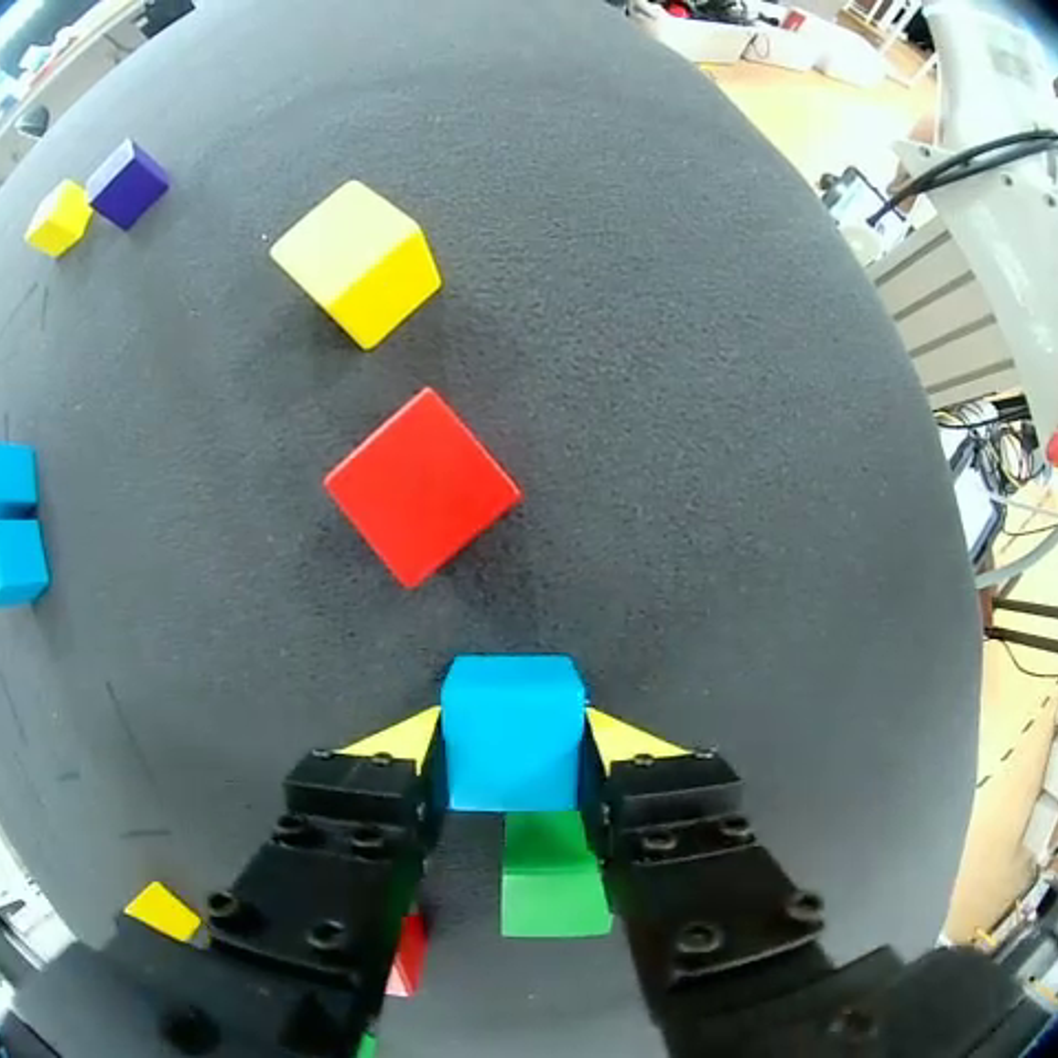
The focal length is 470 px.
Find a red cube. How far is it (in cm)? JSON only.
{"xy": [422, 486], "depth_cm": 9.0}
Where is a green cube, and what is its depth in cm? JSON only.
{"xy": [556, 873], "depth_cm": 9.0}
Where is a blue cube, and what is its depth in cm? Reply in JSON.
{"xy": [512, 728], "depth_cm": 9.5}
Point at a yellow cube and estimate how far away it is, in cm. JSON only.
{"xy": [355, 261], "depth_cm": 8.8}
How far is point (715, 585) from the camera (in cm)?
11.7
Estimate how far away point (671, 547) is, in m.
0.118
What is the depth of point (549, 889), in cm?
9.0
